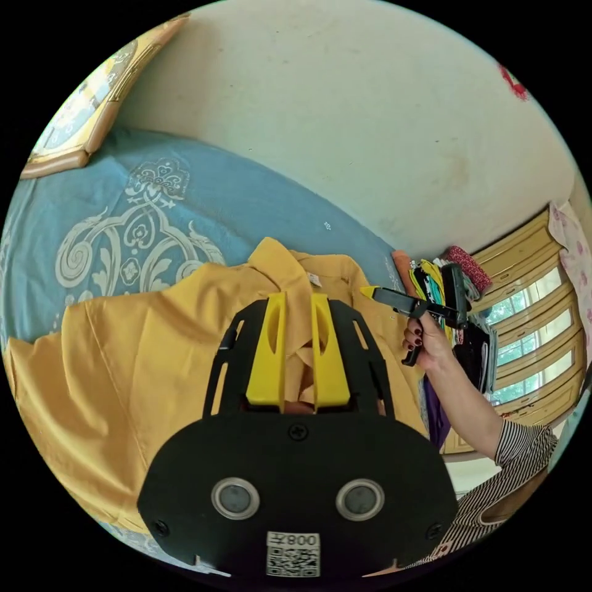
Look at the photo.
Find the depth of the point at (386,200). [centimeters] 53.8
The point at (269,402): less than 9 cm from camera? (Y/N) Y
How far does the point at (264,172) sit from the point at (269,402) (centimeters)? 46.5
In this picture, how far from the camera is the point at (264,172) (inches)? 13.9
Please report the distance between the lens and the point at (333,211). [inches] 19.3
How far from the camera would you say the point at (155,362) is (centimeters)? 12.5
